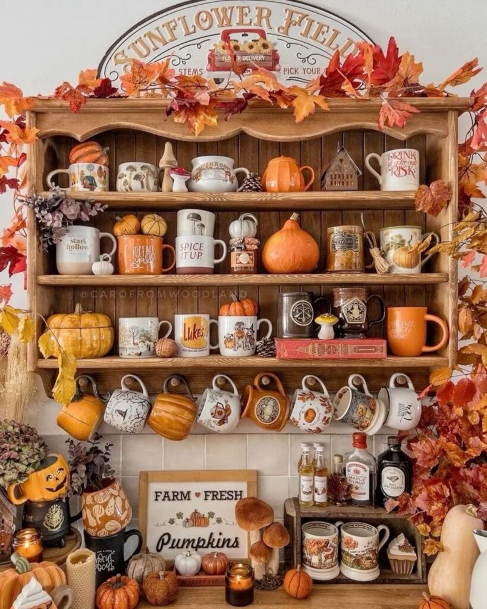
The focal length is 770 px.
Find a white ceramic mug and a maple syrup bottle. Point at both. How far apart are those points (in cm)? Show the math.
White ceramic mug: pixel (219, 407), depth ≈ 169.8 cm
Maple syrup bottle: pixel (361, 473), depth ≈ 170.4 cm
Offset across the image ≈ 34.7 cm
Depth offset = 170.4 - 169.8 = 0.6 cm
Straight-line distance = √(offset across the image² + depth offset²) = √(34.7² + 0.6²) = 34.7 cm
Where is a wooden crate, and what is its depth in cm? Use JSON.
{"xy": [349, 516], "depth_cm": 166.2}
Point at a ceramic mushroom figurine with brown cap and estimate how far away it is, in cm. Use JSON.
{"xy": [254, 520], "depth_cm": 166.5}
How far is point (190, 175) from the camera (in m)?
1.673
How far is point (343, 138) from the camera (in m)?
1.761
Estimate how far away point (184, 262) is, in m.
1.655
